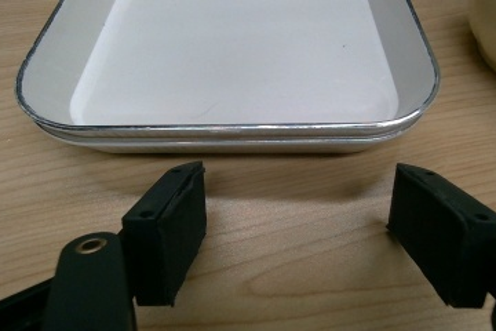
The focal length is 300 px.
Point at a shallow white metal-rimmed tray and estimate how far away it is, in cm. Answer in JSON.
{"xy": [183, 76], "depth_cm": 13.6}
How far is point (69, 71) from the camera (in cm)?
12.9
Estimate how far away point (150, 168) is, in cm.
11.5
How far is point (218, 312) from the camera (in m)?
0.091
